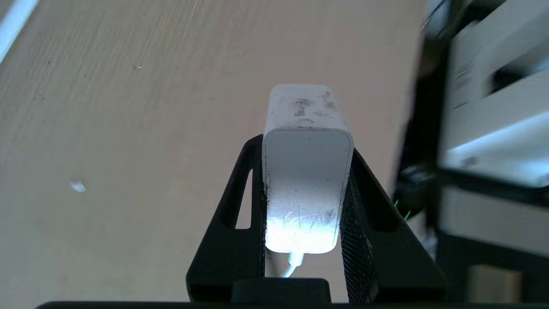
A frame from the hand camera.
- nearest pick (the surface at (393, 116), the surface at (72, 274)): the surface at (72, 274)
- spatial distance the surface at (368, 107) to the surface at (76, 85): 31.3 centimeters
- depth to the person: person not visible
